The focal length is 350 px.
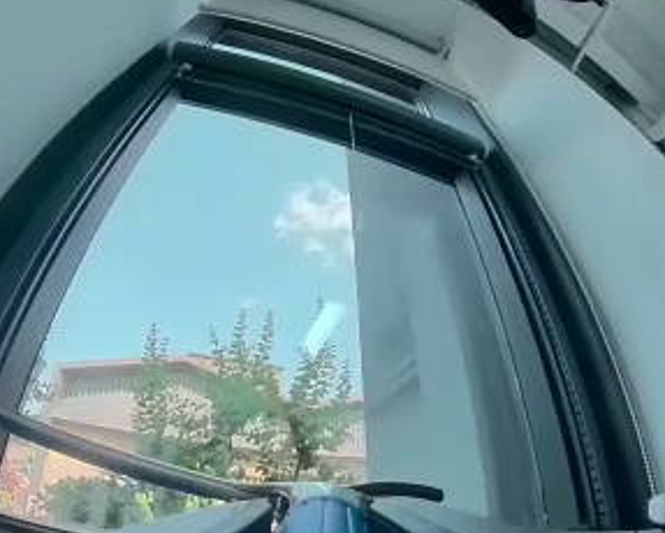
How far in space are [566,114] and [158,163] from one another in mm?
757

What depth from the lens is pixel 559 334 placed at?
18.19 inches

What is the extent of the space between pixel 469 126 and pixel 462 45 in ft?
1.357

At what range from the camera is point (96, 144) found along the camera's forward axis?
387mm

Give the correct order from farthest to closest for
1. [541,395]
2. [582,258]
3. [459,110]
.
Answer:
[459,110]
[582,258]
[541,395]

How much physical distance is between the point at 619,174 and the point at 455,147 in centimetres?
34.1

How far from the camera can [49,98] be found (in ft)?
0.994

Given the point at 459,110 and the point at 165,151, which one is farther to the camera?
the point at 459,110

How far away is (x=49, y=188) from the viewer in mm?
313

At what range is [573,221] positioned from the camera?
0.565 meters

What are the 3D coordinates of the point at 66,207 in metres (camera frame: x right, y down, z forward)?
(-0.278, -0.073, 0.319)

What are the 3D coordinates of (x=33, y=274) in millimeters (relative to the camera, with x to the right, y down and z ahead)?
(-278, -3, 269)

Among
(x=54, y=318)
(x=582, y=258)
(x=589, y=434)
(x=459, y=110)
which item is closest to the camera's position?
(x=54, y=318)

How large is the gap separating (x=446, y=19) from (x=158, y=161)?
3.773ft

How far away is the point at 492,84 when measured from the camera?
0.889 meters

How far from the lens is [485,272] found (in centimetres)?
64.0

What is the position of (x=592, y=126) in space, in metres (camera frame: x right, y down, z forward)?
(0.469, -0.272, 0.561)

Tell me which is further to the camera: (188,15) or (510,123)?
(510,123)

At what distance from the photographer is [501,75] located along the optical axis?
0.854 meters

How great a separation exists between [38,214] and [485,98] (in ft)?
3.356

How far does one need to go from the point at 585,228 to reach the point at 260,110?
2.070 ft

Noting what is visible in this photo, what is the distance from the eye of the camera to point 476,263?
0.676 m

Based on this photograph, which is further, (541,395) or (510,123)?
(510,123)
